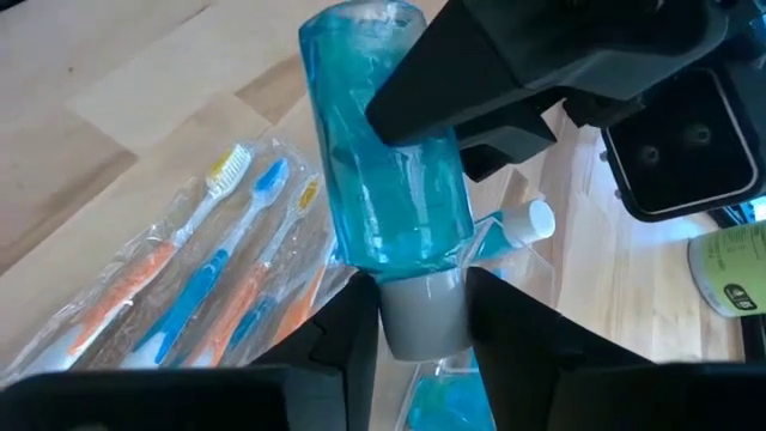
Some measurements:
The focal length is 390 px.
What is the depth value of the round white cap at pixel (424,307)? 87 mm
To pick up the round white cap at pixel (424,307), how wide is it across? 20 mm
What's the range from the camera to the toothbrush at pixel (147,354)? 167 mm
